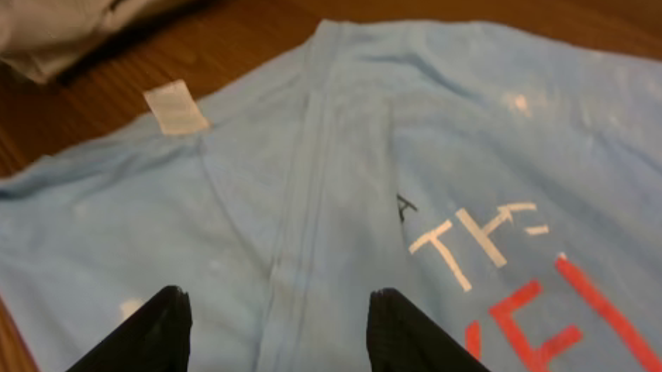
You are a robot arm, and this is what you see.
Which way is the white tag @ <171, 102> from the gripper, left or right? left
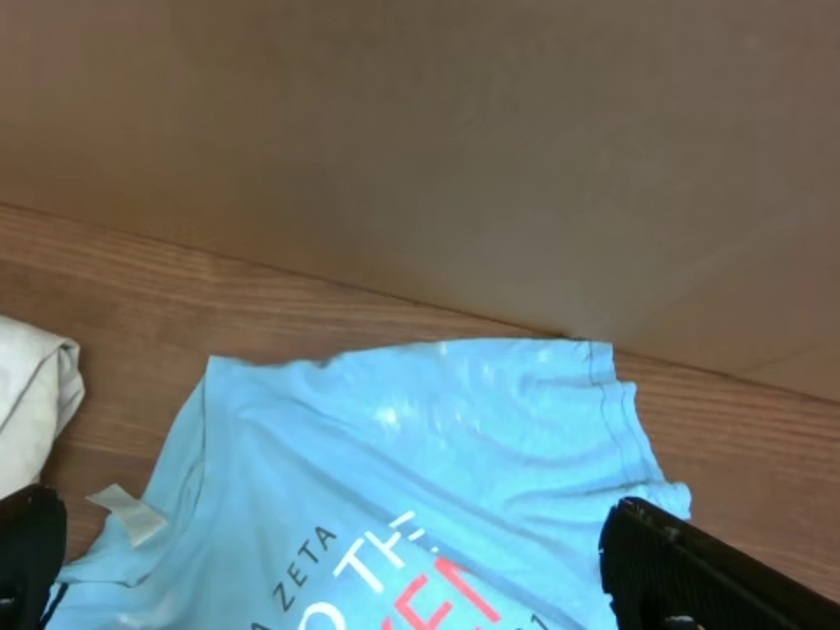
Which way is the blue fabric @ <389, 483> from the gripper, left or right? right
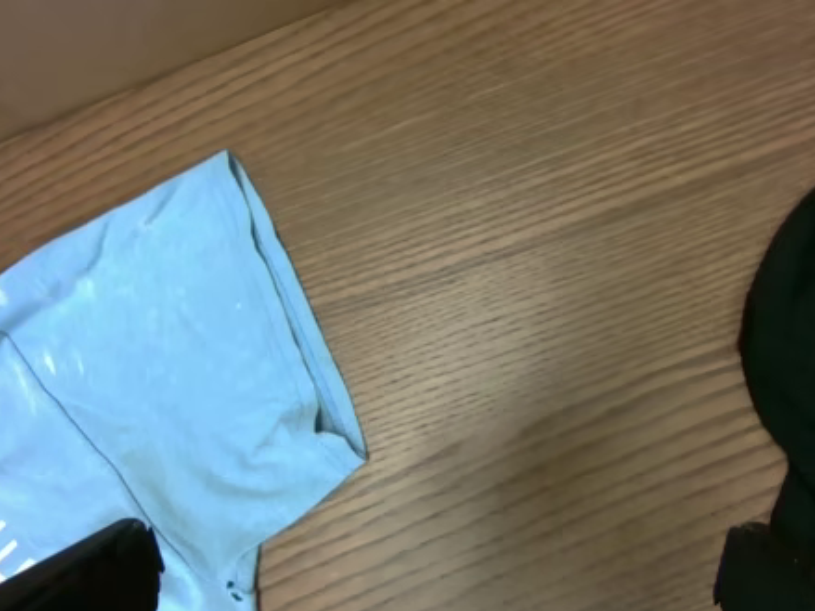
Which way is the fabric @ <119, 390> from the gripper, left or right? left
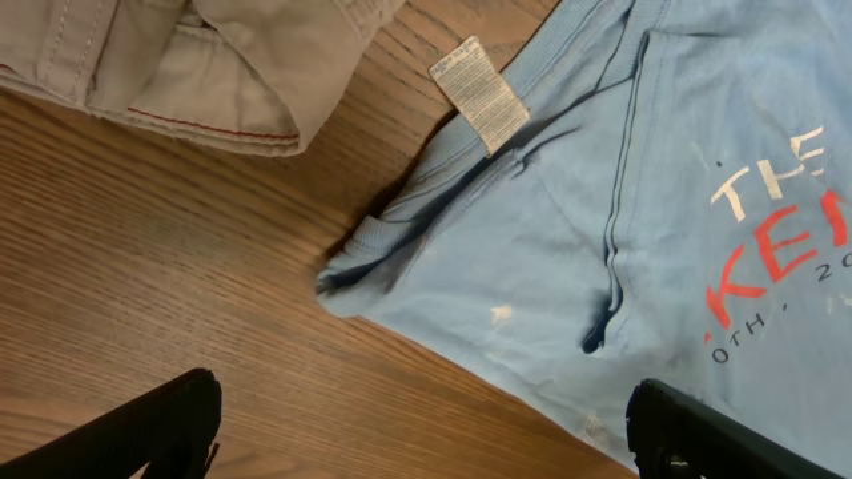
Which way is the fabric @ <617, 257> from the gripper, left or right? right
